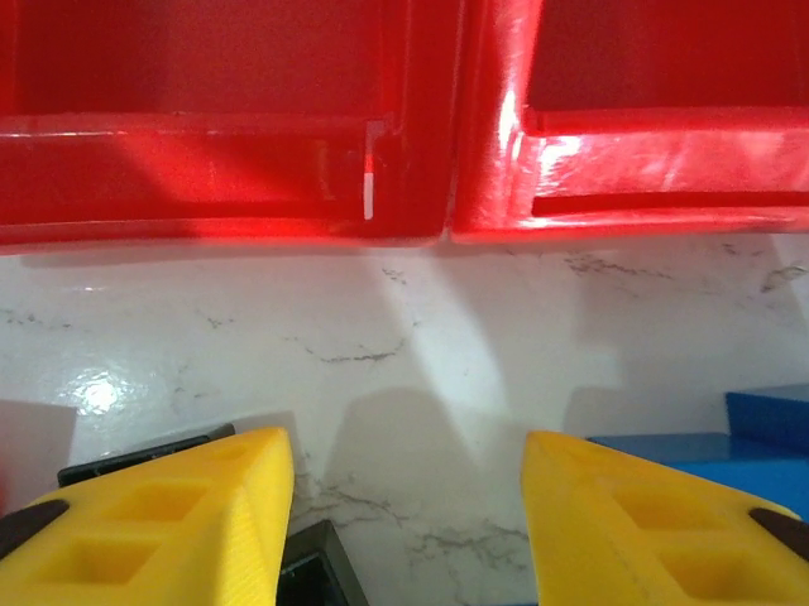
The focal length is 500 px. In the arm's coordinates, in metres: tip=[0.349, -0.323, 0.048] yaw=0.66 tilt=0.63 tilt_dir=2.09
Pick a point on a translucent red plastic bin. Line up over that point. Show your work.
Translucent red plastic bin: at (622, 116)
Where the gripper would land: (395, 428)
Error right in the picture ≈ 0.038 m
Error up in the picture ≈ 0.064 m
Picture right, in the arm's axes = (cos(yaw), sin(yaw)) = (cos(0.66), sin(0.66)) = (0.790, 0.613)
Picture up, in the arm's axes = (-sin(yaw), cos(yaw)) = (-0.613, 0.790)
Move = error right × picture right + error up × picture up = 0.038 × (0.790, 0.613) + 0.064 × (-0.613, 0.790) = (-0.009, 0.074) m
Goal = tip + move = (0.349, -0.323) + (-0.009, 0.074) = (0.340, -0.249) m
Length of the move = √((-0.009)² + 0.074²) = 0.075 m
Lined up to begin with (within 0.02 m)? 0.075 ≥ 0.02, so no
